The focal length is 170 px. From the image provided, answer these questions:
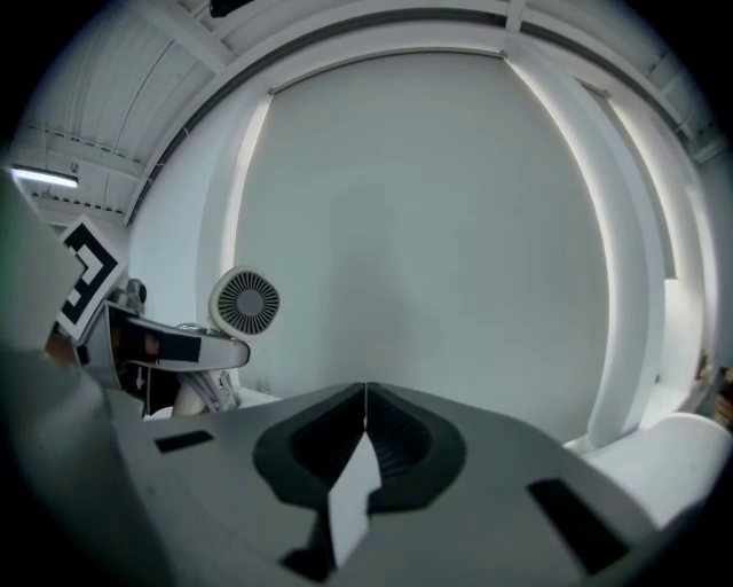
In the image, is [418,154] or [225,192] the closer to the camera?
[418,154]

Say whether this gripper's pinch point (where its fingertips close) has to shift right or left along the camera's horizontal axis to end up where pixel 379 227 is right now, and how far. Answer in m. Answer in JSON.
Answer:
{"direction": "right", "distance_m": 0.040}

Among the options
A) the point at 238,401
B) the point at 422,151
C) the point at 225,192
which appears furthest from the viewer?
the point at 225,192

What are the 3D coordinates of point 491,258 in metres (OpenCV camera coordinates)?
(0.336, -0.095, 0.406)

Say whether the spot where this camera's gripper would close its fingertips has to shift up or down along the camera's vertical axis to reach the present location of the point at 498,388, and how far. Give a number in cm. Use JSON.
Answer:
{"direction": "down", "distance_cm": 22.1}

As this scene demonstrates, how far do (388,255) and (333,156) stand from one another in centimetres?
42.5

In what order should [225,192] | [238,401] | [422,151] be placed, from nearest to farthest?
1. [238,401]
2. [422,151]
3. [225,192]

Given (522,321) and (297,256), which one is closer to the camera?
(522,321)

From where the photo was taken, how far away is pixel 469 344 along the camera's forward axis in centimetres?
41.7

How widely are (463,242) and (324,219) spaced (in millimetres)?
415

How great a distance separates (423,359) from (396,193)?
0.481 m

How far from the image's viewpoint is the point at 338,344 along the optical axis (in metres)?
0.495

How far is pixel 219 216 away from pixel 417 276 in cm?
80.7

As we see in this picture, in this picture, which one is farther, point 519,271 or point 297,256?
point 297,256

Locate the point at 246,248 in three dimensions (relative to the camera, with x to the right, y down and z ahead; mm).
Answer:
(-483, -181, 597)

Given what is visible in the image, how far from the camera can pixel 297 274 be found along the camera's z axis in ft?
1.739

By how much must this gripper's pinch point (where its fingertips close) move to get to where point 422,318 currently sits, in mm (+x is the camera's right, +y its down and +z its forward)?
(151, 13, 340)

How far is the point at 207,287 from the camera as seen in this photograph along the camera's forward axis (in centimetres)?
52.5

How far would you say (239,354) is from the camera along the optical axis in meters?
0.143

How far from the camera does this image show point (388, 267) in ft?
1.531

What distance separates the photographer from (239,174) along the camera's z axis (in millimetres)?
612

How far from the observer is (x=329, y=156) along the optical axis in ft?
1.705

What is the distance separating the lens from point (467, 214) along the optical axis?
16.56 inches

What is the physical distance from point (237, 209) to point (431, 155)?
0.804 m

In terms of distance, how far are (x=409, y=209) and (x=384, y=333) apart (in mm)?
356

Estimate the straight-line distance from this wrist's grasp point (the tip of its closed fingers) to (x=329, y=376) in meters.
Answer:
0.458

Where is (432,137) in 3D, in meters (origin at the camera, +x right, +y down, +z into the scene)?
(0.215, -0.523, 0.441)
